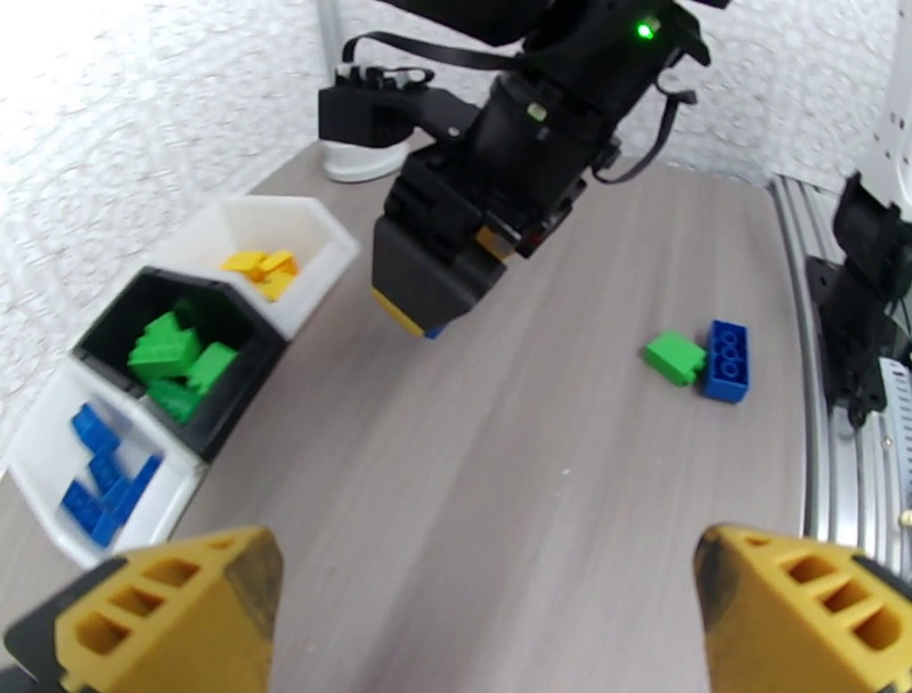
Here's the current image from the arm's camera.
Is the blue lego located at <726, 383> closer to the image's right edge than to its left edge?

yes

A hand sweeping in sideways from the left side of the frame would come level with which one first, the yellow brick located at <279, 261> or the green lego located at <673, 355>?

the yellow brick

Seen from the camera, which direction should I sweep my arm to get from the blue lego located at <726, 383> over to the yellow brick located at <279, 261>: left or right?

left

